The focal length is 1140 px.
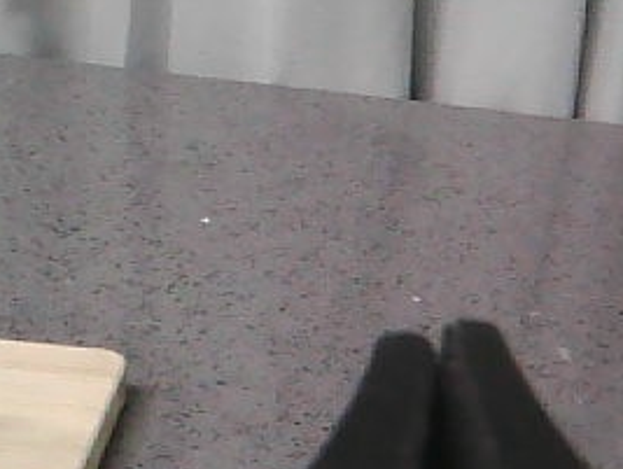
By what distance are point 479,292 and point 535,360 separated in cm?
5.5

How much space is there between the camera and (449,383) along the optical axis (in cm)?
10.1

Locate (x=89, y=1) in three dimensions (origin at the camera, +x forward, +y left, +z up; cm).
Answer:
(74.6, 14.2, 15.0)

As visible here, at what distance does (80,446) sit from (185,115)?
317 mm

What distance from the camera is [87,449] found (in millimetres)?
396

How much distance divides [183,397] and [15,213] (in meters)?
0.164

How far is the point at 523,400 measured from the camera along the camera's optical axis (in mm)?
97

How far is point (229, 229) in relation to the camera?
22.38 inches

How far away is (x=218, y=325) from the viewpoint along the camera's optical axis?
1.624 ft

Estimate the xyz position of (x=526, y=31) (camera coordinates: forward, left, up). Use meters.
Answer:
(0.709, -0.136, 0.128)

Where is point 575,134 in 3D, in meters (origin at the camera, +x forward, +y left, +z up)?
(0.703, -0.165, 0.062)

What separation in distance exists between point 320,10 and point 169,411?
1.131ft

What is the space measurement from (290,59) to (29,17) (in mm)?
167

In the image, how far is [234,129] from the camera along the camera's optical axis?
67.1 centimetres

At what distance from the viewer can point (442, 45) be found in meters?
0.733

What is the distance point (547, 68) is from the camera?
71.5cm

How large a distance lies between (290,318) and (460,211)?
0.142 metres

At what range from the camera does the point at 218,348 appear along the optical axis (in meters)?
0.480
